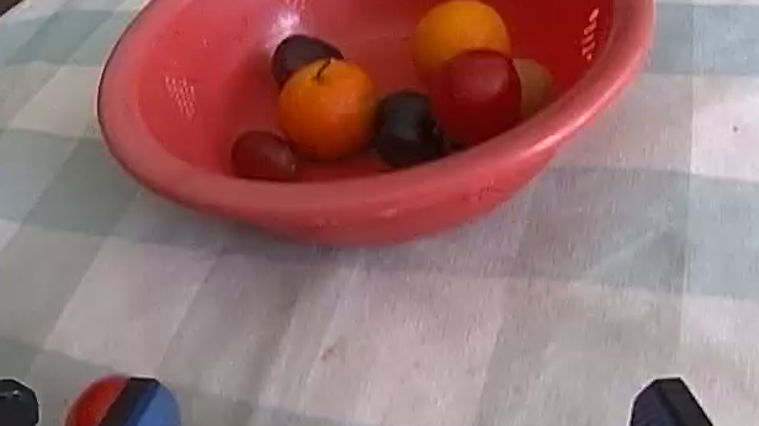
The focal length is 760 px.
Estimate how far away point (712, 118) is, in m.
0.26
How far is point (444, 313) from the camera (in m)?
0.23
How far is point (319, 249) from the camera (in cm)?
25.9
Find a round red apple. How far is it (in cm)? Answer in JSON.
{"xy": [474, 90], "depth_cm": 24.2}
